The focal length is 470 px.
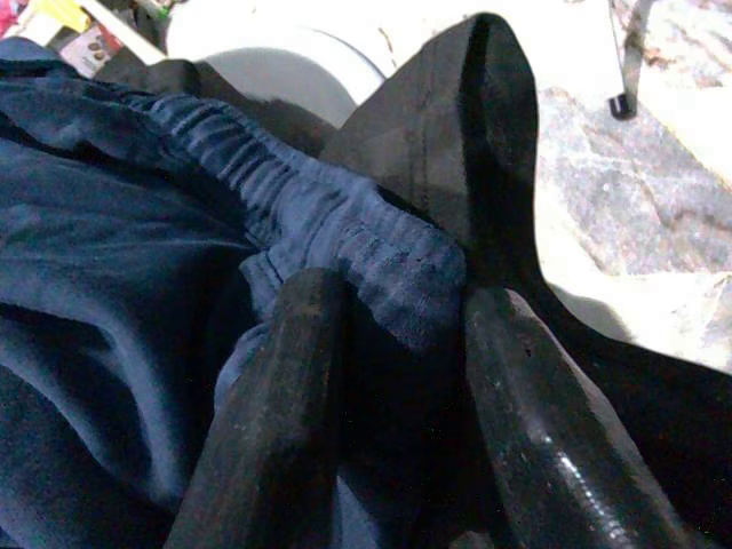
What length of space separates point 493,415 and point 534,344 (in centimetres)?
1.2

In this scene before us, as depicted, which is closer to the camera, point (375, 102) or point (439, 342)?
point (439, 342)

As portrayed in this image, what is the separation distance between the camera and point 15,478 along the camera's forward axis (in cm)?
8.4

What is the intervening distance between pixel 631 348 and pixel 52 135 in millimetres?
200

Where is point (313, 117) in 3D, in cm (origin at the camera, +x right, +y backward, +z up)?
(-2.9, -24.3, 8.3)

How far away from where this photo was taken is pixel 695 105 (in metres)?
0.65

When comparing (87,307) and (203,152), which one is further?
(203,152)

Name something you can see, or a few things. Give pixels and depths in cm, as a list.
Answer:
- ribbed navy waistband (376, 252): 9.4 cm

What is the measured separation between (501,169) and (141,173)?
12.8 cm

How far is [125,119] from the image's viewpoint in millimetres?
173

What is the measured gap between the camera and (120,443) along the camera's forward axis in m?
0.09

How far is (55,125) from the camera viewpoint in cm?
16.5

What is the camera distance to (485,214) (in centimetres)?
11.2

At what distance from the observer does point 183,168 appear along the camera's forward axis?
0.17 metres

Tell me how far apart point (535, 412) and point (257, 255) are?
10.2 centimetres

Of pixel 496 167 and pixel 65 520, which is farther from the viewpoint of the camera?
pixel 496 167

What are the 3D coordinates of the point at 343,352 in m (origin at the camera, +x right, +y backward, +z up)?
(-0.005, -0.083, -0.014)

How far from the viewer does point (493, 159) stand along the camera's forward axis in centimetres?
12.1
